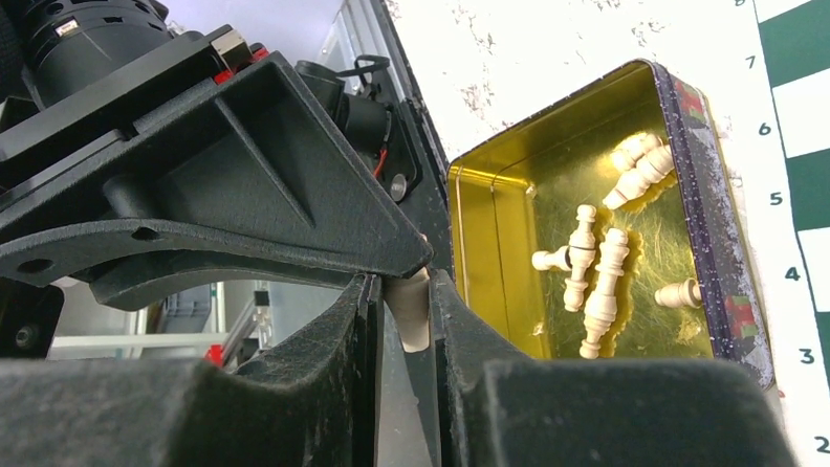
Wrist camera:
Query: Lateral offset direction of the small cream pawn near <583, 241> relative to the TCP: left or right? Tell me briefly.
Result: Easy: right.
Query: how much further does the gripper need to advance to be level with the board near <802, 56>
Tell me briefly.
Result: Approximately 11.8 cm.
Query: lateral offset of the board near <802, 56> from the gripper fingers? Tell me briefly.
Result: 18.8 cm to the right, roughly.
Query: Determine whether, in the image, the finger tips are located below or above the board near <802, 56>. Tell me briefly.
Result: The finger tips appear below the board near <802, 56> in the image.
